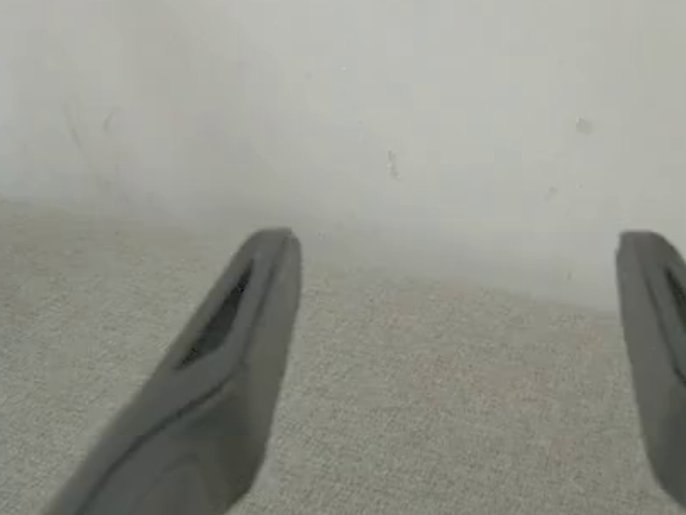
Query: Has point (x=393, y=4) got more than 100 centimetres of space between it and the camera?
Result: no
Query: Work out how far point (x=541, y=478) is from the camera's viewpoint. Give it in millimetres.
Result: I'd say 304 millimetres.
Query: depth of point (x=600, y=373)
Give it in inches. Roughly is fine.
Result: Estimated at 14 inches.
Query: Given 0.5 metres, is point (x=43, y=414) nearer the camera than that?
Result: yes
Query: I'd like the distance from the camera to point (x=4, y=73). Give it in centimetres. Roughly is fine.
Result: Looks like 66 centimetres.
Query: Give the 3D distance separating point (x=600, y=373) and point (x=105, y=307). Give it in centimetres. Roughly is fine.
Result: Approximately 23 centimetres.
